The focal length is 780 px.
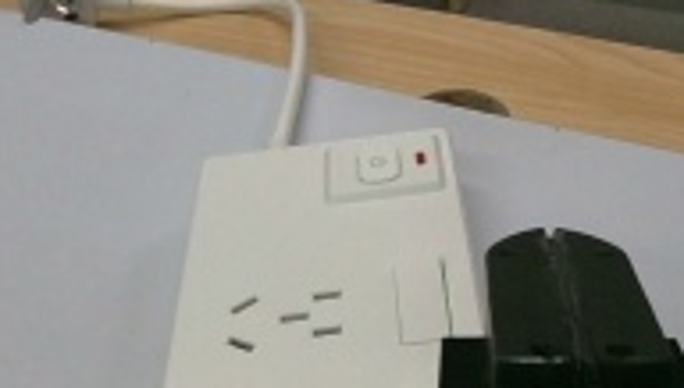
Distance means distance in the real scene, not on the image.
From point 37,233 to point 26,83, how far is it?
0.341ft

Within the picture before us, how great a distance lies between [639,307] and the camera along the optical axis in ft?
0.269

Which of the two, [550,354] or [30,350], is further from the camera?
[30,350]

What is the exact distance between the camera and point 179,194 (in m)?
0.303

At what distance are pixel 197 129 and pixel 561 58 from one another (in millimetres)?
170

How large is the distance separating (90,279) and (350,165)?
9.7 cm

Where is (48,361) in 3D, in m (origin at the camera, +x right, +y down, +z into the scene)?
(-0.088, 0.052, 0.254)

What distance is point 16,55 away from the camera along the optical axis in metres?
0.399

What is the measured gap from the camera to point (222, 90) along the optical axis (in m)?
0.349

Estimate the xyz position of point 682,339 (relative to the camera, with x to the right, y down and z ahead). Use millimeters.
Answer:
(100, 43, 213)

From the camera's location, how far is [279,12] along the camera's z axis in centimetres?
42.4

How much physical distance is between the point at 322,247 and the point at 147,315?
0.216 ft

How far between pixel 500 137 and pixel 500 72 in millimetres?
77

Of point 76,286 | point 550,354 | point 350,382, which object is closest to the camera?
point 550,354

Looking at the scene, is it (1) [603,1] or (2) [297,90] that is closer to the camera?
(2) [297,90]

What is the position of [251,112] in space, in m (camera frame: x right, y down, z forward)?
(-0.035, -0.033, 0.335)

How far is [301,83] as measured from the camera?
330mm

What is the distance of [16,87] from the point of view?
37.8 centimetres

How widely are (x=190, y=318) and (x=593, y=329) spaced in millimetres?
162

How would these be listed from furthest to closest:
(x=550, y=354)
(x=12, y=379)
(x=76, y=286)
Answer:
(x=76, y=286)
(x=12, y=379)
(x=550, y=354)

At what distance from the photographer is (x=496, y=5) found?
5.207 ft

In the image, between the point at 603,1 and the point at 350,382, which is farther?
the point at 603,1

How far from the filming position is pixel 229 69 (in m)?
0.359
